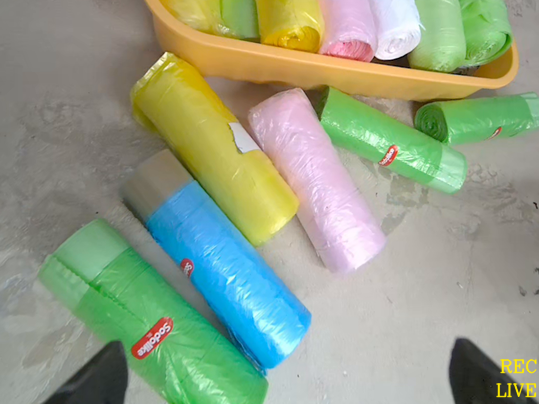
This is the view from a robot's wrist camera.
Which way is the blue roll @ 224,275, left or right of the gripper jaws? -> Left.
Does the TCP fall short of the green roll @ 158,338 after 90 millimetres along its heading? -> No.
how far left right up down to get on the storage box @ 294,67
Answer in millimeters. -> Right 3 millimetres, up 25 millimetres.
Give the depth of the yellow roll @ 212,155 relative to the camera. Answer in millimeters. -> Around 237 millimetres.
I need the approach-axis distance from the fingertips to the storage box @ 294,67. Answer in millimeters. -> Around 196 millimetres.
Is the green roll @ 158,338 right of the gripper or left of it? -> Left.
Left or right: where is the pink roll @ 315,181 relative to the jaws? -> Right.
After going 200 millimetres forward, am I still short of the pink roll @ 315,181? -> No.
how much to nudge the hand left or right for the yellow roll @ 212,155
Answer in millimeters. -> Left 53 millimetres.
